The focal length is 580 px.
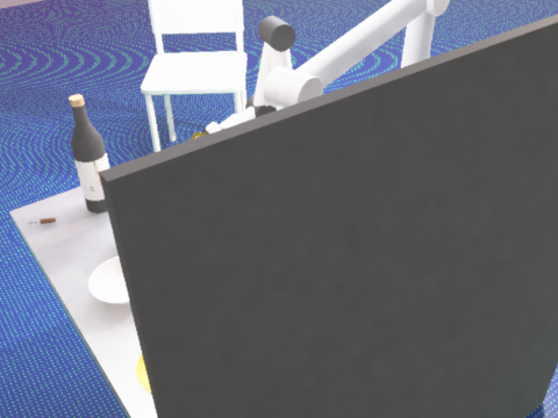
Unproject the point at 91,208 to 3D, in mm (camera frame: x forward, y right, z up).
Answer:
(1463, -474, 2)

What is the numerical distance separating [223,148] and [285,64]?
0.90 meters

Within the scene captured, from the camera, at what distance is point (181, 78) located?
2517mm

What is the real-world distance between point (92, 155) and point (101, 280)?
0.32m

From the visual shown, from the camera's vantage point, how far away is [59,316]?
2008mm

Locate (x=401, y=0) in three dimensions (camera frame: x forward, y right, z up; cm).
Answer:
(109.6, 23.1, 39.4)

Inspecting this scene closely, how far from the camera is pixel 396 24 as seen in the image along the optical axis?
1.08 meters

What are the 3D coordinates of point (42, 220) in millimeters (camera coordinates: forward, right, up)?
(1430, -584, -27)

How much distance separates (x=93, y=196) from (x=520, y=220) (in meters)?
0.98

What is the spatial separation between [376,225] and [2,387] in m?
1.50

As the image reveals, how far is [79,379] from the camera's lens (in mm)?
1789

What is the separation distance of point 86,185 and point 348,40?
750 mm

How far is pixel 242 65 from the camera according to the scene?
2.62m

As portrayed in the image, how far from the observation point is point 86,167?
4.555 ft

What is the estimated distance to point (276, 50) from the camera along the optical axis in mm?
1351

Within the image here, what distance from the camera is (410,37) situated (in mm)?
1179

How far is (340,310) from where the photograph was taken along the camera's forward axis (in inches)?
31.59

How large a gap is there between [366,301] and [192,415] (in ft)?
0.94
